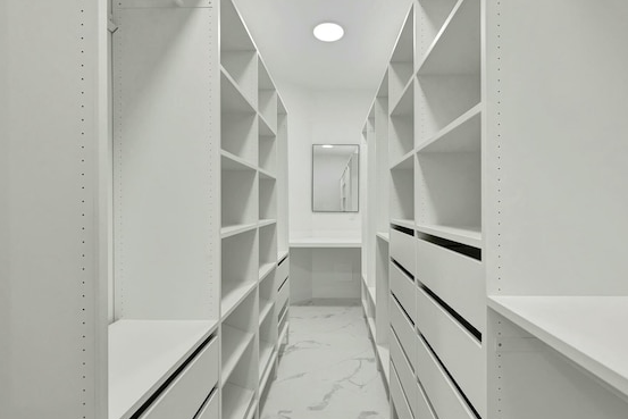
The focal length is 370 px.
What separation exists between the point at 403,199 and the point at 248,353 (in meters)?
1.27

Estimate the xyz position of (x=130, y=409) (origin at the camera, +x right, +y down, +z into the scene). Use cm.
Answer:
(-38, 42, 79)

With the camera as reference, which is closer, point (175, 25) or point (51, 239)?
point (51, 239)

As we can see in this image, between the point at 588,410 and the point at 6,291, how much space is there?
1175 millimetres

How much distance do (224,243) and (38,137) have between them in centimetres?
153

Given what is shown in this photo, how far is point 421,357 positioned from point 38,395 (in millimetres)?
1231

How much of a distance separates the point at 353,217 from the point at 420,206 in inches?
126

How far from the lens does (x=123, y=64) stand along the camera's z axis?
137cm

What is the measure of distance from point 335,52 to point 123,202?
2890 mm

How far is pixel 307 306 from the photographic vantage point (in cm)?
454

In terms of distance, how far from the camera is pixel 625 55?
83 cm

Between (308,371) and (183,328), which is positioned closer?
(183,328)

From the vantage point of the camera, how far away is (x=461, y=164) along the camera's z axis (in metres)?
1.51

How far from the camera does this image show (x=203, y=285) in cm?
136

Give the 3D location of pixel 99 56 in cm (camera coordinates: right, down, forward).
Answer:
(-37, -26, 66)

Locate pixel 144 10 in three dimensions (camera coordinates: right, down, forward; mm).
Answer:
(-599, -707, 1366)

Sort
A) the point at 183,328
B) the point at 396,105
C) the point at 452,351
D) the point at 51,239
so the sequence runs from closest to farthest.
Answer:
1. the point at 51,239
2. the point at 452,351
3. the point at 183,328
4. the point at 396,105

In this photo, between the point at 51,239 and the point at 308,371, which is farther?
the point at 308,371

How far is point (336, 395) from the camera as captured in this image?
2.38 m

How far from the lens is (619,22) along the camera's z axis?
32.8 inches

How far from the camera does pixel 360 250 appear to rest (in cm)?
452

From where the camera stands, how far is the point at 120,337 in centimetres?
122

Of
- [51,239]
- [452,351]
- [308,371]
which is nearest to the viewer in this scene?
[51,239]
